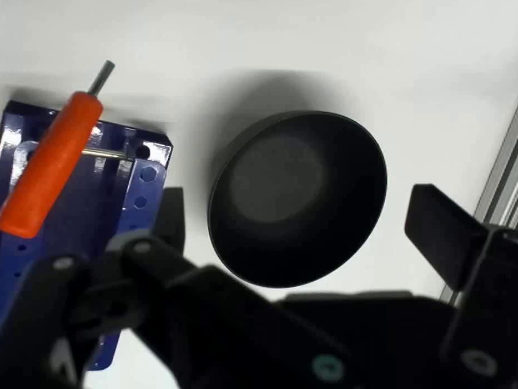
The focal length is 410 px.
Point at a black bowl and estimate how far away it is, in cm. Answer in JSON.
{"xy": [277, 178], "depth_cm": 35.2}
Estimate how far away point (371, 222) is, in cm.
34.1
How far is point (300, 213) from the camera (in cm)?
36.9
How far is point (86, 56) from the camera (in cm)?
27.5
